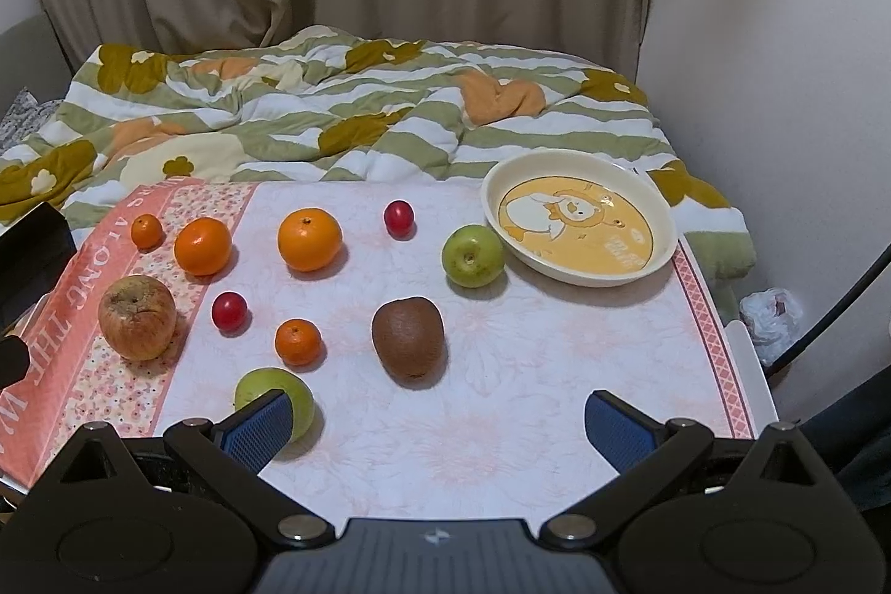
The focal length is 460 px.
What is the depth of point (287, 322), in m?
0.343
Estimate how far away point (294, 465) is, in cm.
29.0
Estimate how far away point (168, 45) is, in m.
1.244
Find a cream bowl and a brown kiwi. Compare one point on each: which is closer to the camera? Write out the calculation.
Cream bowl: pixel (580, 224), depth ≈ 45.4 cm
Brown kiwi: pixel (409, 336), depth ≈ 32.4 cm
Depths: 32.4 < 45.4
Closer: brown kiwi
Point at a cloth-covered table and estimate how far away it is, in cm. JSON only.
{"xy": [522, 436], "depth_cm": 30.9}
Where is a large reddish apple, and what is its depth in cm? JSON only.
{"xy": [137, 317], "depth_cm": 30.4}
